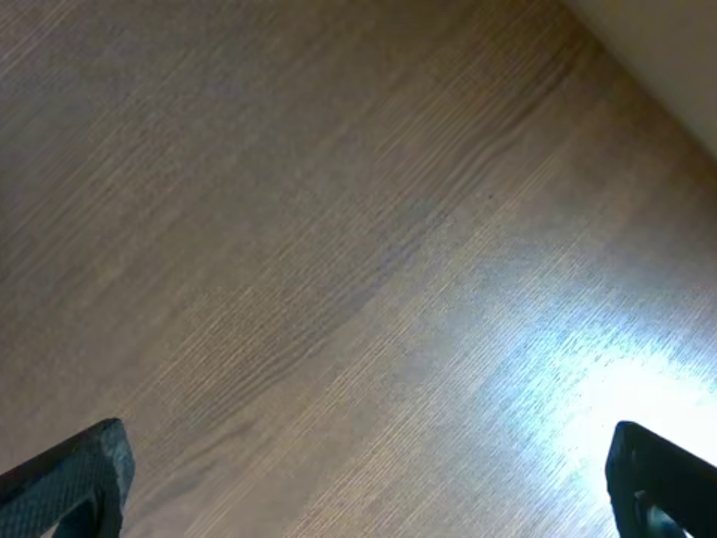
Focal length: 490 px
- From the camera, how far is point (133, 148)?
Options: 600 millimetres | 322 millimetres | 1117 millimetres | 2080 millimetres
- 322 millimetres
- How far from the camera would you say point (554, 389) is?
Options: 669 millimetres | 350 millimetres
- 350 millimetres
- Where along the depth axis is point (566, 109), counting from the camera?
Options: 769 millimetres | 1685 millimetres | 351 millimetres | 160 millimetres
- 351 millimetres
- camera to point (60, 91) distance pls
Options: 318 millimetres | 132 millimetres | 205 millimetres | 494 millimetres
- 318 millimetres
